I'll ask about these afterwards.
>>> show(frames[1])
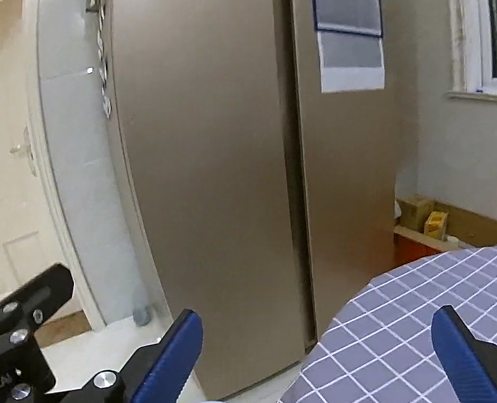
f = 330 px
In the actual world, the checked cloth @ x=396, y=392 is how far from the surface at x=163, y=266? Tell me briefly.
Best guess: 0.651 m.
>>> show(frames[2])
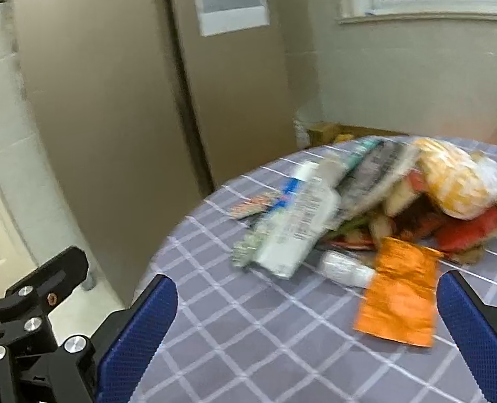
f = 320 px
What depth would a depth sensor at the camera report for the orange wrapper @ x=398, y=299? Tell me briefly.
Around 0.213 m.
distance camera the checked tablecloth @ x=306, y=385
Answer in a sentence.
That's 0.186 m.
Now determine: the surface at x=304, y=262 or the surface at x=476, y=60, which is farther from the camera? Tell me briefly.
Looks like the surface at x=476, y=60.
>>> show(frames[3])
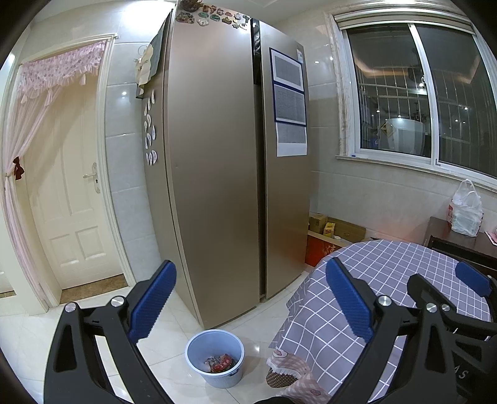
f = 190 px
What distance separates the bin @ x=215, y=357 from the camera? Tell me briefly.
Depth: 0.704 m.
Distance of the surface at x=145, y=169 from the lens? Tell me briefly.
Looks like 1.163 m.
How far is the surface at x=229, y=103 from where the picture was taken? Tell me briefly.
0.719 m from the camera.
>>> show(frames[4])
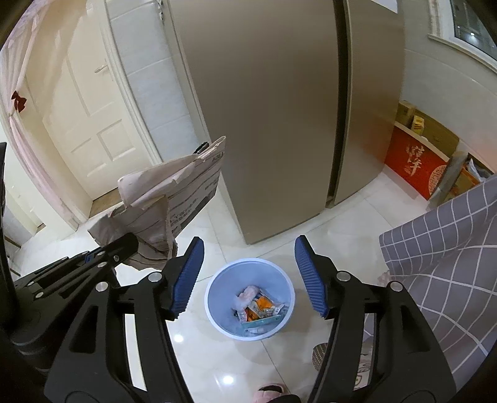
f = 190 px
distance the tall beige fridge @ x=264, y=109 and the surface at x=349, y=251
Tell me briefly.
Estimated: 0.675 m.
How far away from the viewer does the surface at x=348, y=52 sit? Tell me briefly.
About 0.403 m from the camera.
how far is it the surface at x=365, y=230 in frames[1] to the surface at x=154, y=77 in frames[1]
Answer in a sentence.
They're about 0.850 m apart.
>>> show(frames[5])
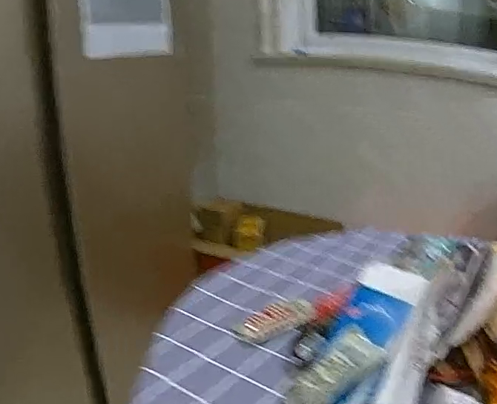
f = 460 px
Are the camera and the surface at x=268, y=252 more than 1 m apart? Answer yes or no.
No.
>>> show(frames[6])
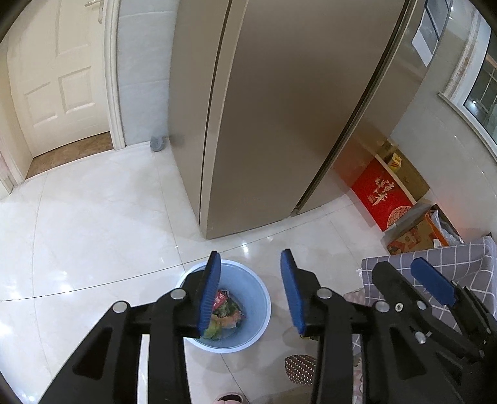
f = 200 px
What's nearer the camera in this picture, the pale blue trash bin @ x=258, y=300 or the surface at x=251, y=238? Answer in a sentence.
I'd say the pale blue trash bin @ x=258, y=300.
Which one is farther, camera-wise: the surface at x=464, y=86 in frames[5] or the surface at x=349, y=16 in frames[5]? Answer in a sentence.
That's the surface at x=349, y=16 in frames[5].
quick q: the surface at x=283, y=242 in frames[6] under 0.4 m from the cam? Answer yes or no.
No.
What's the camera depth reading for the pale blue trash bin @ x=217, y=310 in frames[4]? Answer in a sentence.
It's roughly 0.496 m from the lens.
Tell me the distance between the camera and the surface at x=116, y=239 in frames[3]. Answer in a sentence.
It's roughly 1.158 m from the lens.
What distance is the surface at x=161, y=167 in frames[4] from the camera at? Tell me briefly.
Somewhere near 0.125 m.
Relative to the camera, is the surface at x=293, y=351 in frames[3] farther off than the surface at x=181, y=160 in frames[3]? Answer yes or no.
No.
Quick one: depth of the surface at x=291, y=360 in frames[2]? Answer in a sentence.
The camera is 0.206 m from the surface at x=291, y=360 in frames[2].
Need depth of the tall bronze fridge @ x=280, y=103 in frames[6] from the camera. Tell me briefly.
Roughly 0.386 m from the viewpoint.
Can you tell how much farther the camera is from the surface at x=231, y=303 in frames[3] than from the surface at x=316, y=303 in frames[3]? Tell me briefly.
Something like 0.647 m.
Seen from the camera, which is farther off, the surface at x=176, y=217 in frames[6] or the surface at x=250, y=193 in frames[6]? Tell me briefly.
The surface at x=176, y=217 in frames[6].
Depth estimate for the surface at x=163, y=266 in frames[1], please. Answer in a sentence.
I'd say 0.794 m.
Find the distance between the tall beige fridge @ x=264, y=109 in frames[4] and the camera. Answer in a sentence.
Its depth is about 0.440 m.
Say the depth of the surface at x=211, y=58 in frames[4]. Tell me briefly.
Close to 0.319 m.
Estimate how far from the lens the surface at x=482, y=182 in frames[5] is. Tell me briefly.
Roughly 1.201 m from the viewpoint.
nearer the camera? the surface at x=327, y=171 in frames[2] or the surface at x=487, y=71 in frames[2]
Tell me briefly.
Should be the surface at x=327, y=171 in frames[2].
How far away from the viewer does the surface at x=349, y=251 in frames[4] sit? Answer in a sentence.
The surface at x=349, y=251 in frames[4] sits about 0.723 m away.
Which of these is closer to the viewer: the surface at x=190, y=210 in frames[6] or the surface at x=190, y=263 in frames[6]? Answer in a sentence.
I'd say the surface at x=190, y=263 in frames[6].
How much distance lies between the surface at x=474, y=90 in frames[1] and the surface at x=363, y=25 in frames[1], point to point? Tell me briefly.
Roughly 0.608 m in a straight line.
